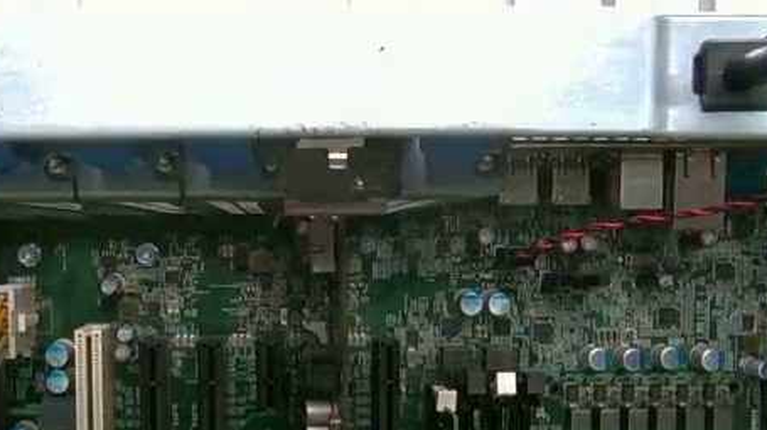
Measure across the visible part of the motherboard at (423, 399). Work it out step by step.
True size ≈ 27.1 cm
Edges: (8, 402), (760, 398)
Size in the image = √((760 - 8)² + (402 - 398)²) = 752 px
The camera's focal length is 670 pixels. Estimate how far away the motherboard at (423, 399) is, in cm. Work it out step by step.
Distance from the camera = focal length × true size / size in the image = 670 × 27.1 / 752 = 24.1 cm
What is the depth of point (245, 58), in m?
0.085
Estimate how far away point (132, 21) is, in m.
0.084
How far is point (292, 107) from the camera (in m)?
0.086
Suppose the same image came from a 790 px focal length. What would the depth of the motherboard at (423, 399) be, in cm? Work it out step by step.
Distance from the camera = focal length × true size / size in the image = 790 × 27.1 / 752 = 28.5 cm
